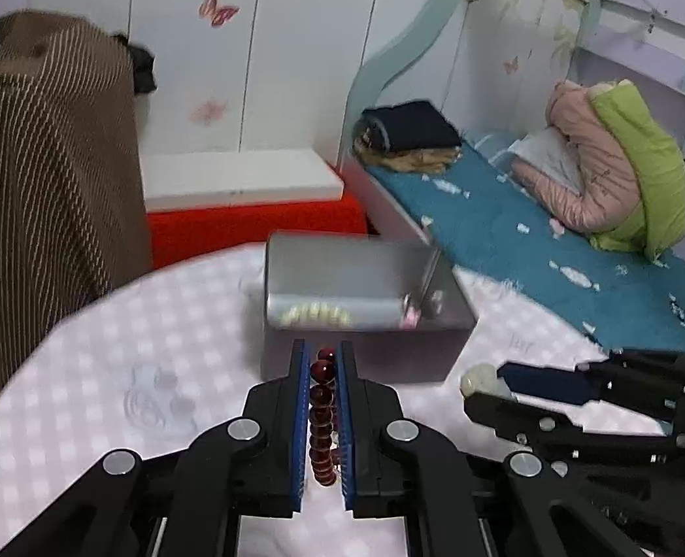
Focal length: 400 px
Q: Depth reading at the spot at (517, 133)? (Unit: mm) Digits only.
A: 1686
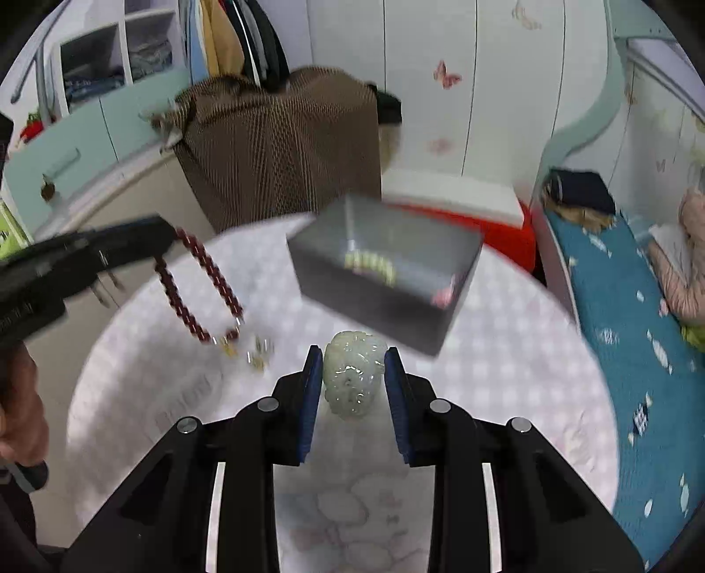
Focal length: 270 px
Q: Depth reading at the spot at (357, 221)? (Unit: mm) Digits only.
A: 280
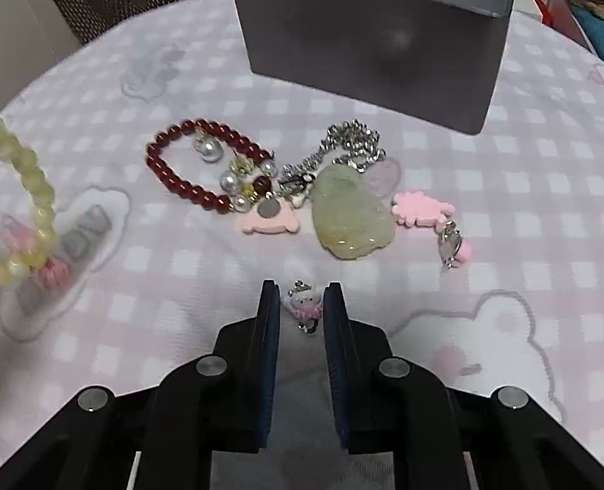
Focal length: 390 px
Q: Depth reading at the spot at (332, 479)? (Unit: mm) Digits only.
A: 111
